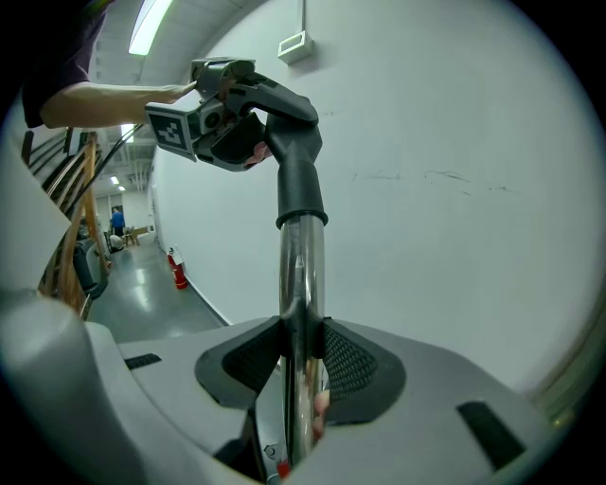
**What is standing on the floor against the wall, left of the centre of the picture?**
It looks like a fire extinguisher.

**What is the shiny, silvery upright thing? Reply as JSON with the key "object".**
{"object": "metal tube"}

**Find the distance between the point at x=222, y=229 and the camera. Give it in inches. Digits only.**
22.3

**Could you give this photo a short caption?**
Gripper view beside a long white wall

